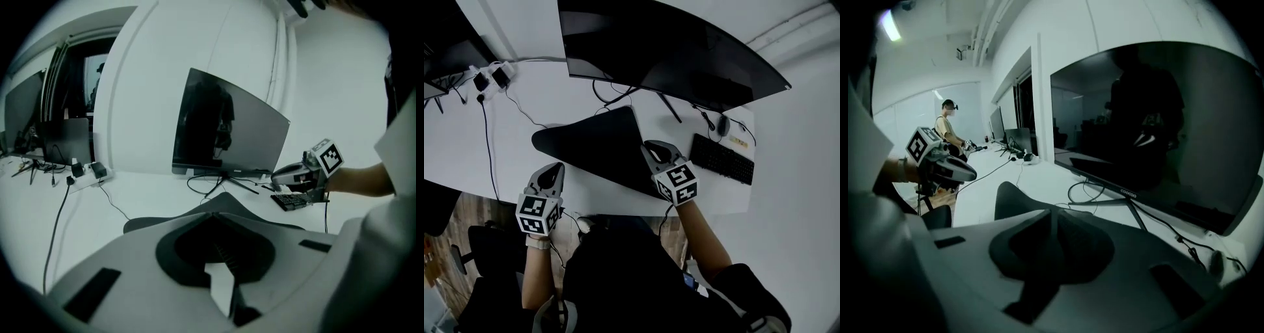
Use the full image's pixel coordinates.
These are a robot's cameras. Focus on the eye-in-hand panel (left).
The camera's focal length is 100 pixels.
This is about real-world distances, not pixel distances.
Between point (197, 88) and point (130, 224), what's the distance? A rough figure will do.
The distance is about 47 cm.
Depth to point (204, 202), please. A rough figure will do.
Around 38 cm.
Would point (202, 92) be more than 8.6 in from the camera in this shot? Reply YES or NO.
YES.
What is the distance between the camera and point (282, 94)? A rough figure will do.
The camera is 66 cm from point (282, 94).
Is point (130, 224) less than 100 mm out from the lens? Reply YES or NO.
NO.
